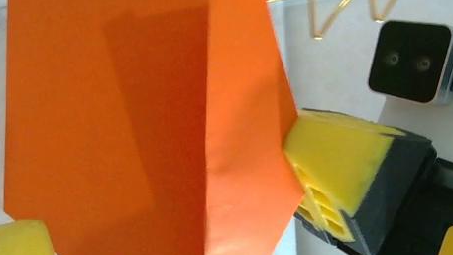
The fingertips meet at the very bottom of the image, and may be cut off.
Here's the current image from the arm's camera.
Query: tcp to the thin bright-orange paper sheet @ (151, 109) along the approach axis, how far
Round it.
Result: Approximately 6 centimetres
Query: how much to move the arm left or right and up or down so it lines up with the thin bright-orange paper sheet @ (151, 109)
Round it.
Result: Left 4 centimetres and up 1 centimetre
